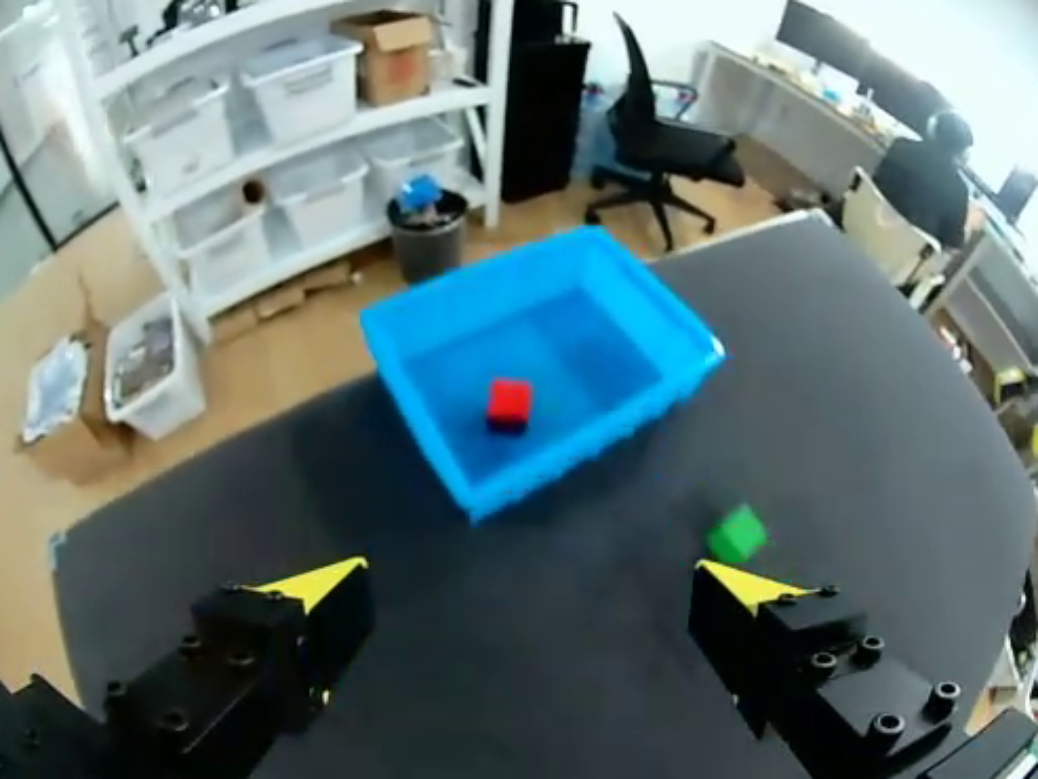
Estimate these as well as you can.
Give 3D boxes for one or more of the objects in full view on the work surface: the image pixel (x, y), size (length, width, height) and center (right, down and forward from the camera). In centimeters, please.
- green cube: [740, 535], [3.5, 3.4, 2.9], [16.1, 11.2, 29.2] cm

